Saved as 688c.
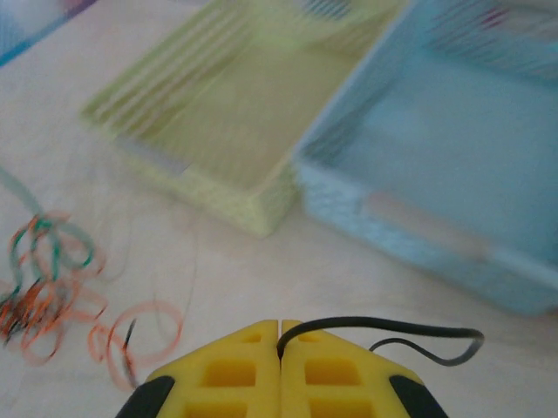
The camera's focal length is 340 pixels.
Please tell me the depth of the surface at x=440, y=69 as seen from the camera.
Measured from the camera, the surface at x=440, y=69 is 40.6 cm away.
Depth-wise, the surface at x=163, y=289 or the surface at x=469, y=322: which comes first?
In the comparison between the surface at x=163, y=289 and the surface at x=469, y=322, the closer to the camera is the surface at x=469, y=322.
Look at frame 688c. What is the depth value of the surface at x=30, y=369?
From where the picture was taken, the surface at x=30, y=369 is about 27.4 cm away.
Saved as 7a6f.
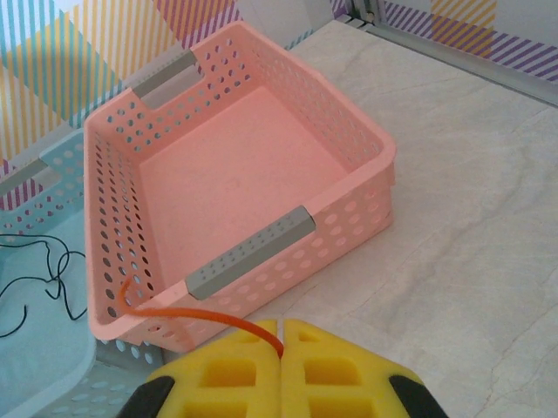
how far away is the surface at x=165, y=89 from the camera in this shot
The image puts the surface at x=165, y=89 at a depth of 39.8 cm.
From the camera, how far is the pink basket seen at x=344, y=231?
From the viewpoint of this photo, the pink basket seen at x=344, y=231 is 23.1 cm away.
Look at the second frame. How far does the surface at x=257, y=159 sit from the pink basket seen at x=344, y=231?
The 3D distance between the pink basket seen at x=344, y=231 and the surface at x=257, y=159 comes to 15.4 cm.
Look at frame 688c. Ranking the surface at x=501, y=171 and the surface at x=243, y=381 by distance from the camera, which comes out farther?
In terms of distance to the camera, between the surface at x=501, y=171 and the surface at x=243, y=381 the larger belongs to the surface at x=501, y=171.
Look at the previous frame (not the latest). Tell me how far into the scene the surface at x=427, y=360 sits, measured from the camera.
The camera is separated from the surface at x=427, y=360 by 24.6 cm.
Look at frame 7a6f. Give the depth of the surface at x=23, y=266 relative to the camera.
Measured from the camera, the surface at x=23, y=266 is 40.6 cm away.
